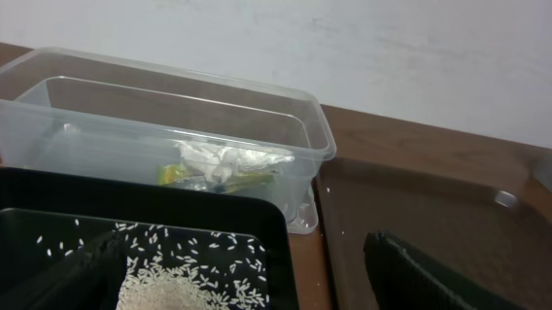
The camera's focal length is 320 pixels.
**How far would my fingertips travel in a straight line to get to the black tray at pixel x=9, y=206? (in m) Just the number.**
0.288

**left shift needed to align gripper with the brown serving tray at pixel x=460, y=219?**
No.

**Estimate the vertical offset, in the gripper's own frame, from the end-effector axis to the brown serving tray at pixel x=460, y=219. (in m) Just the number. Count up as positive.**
-0.191

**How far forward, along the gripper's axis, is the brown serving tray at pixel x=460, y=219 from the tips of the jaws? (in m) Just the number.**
0.233

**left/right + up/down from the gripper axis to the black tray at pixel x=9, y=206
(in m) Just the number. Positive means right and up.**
(-0.214, -0.112)

